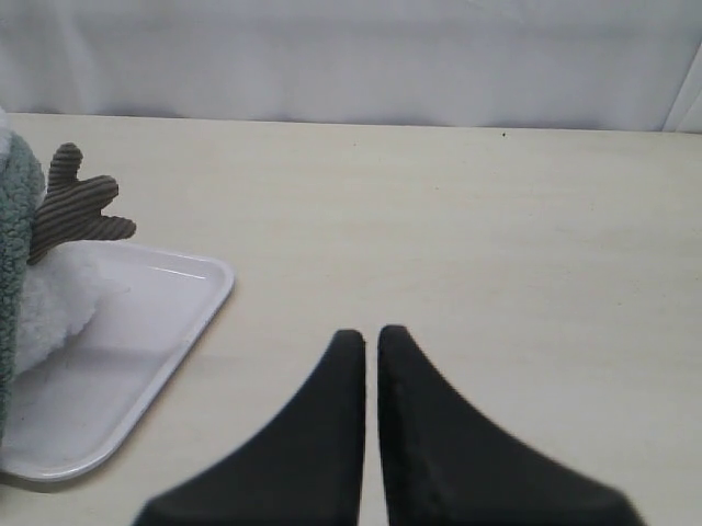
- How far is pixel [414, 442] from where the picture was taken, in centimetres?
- The camera is 7.1 cm from pixel [414, 442].
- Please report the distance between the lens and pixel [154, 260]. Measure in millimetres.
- I'd say 445 mm.
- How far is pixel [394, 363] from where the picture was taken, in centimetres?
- Around 9.7 cm.
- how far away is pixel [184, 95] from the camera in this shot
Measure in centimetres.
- 69.1 cm from the camera.
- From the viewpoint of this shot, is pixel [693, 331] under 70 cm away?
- Yep.
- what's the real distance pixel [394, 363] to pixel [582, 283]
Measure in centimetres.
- approx 38.2 cm
